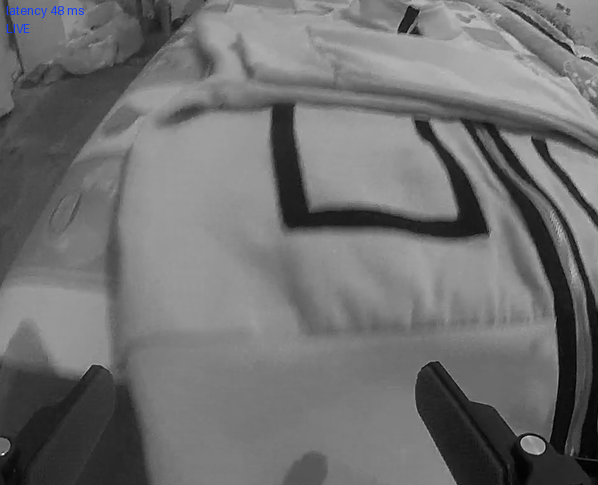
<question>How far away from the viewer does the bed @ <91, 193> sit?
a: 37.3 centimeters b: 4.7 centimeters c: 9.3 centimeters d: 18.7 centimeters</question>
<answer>d: 18.7 centimeters</answer>
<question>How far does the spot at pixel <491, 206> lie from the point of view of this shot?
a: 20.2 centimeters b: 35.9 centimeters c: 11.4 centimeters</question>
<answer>a: 20.2 centimeters</answer>
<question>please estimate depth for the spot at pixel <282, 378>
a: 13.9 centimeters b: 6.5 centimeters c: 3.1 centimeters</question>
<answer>a: 13.9 centimeters</answer>
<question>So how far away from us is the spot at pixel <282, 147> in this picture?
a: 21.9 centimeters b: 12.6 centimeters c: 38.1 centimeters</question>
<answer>a: 21.9 centimeters</answer>
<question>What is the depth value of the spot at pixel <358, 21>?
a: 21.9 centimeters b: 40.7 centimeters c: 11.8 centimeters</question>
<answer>b: 40.7 centimeters</answer>
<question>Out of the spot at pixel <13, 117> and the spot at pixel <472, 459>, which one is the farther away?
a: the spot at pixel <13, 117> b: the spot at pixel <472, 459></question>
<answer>a: the spot at pixel <13, 117></answer>
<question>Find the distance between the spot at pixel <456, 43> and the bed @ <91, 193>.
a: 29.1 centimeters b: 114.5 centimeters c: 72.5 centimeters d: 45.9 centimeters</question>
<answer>d: 45.9 centimeters</answer>
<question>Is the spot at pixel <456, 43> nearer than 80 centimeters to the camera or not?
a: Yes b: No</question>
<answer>a: Yes</answer>
